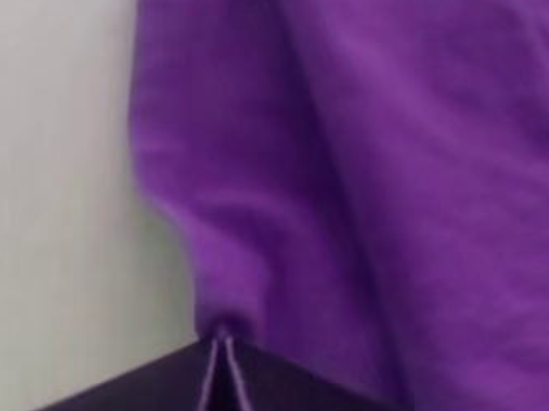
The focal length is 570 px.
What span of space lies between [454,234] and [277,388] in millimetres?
80

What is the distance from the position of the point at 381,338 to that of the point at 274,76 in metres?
0.072

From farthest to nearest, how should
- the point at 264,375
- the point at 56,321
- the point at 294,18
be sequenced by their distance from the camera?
the point at 294,18
the point at 56,321
the point at 264,375

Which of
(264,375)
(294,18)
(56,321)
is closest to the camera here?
(264,375)

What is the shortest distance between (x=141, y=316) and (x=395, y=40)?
10.2 centimetres

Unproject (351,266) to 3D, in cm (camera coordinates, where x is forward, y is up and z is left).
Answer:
(13.6, -1.5, -1.9)

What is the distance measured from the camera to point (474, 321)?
5.20 inches

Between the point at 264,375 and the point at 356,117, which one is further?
the point at 356,117

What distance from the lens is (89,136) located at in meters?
0.138

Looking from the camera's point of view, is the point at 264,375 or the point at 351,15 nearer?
the point at 264,375

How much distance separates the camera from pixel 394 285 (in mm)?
131

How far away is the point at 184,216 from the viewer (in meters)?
0.135

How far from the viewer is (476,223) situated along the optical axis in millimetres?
143

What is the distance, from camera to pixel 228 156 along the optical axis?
0.141 metres

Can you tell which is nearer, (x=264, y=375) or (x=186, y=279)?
(x=264, y=375)

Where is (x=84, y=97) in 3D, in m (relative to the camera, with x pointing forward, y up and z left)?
(0.139, 0.028, 0.049)

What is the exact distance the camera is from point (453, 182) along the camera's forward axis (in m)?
0.144

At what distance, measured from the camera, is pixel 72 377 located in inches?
4.92

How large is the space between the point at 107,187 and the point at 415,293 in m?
0.079

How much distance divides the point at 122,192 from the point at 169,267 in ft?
0.073

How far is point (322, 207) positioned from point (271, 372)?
63 mm

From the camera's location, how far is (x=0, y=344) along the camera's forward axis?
12.2 cm

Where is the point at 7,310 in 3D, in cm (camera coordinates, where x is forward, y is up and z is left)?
(12.4, -2.6, 6.4)
